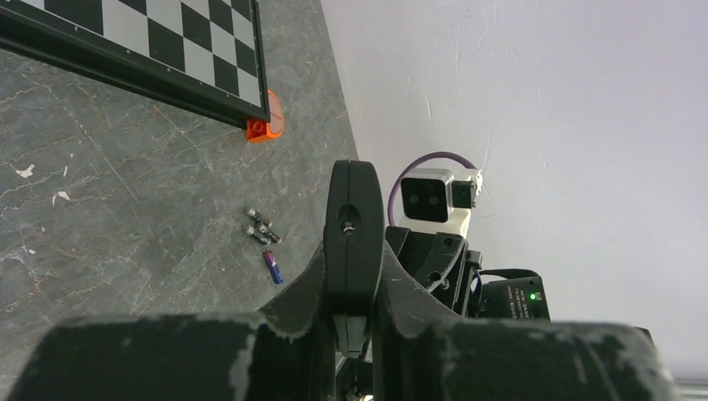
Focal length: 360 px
**Check: pixel column 386, row 47 nearer than 50cm to camera? True or false?**
false

**What distance is pixel column 78, row 289 from the camera at? Roughly is fine.**
25cm

**In this picture, how far from the camera is pixel column 590, row 266? Roughly is fine.**
73cm

**Give me the direct distance from pixel column 120, row 157 to pixel column 685, row 236. Roughly is fine.**
89cm

